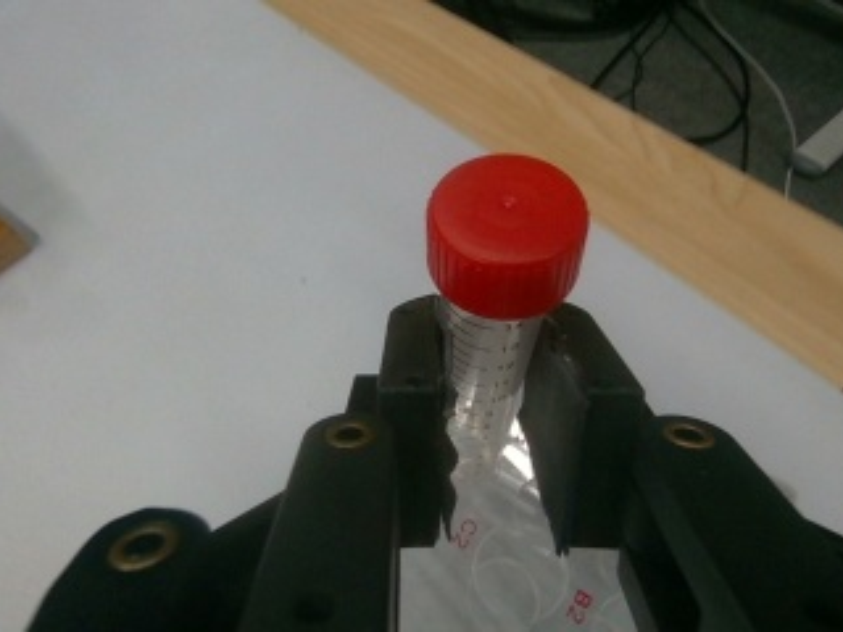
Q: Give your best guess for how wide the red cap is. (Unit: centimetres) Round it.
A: 2 cm
